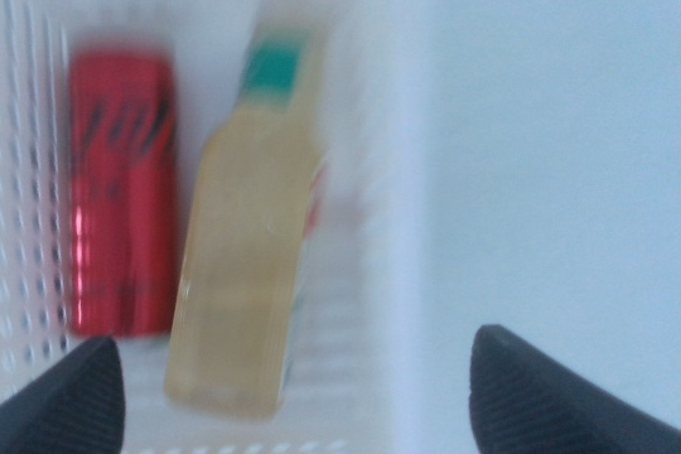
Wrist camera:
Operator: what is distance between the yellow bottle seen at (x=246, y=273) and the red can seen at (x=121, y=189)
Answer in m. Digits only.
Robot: 0.070
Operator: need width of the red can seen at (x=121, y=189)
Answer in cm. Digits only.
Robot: 4.6
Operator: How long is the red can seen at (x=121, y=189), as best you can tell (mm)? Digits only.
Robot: 128
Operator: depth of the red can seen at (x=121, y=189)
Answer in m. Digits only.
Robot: 0.252
